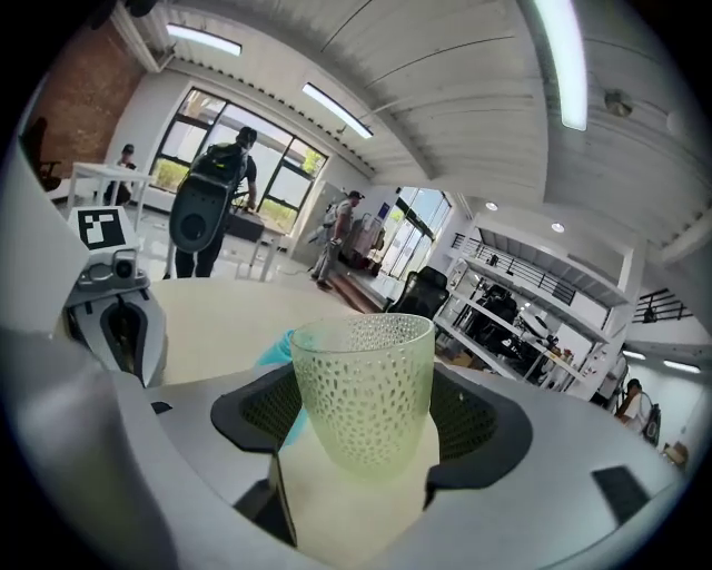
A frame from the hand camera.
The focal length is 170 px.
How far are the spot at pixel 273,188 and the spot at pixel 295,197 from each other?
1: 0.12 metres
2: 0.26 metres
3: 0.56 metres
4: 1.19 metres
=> 3
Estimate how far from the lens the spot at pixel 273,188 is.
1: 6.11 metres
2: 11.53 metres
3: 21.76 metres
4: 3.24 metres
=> 4
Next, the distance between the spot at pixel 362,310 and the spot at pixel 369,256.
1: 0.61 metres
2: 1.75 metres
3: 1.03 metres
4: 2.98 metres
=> 4
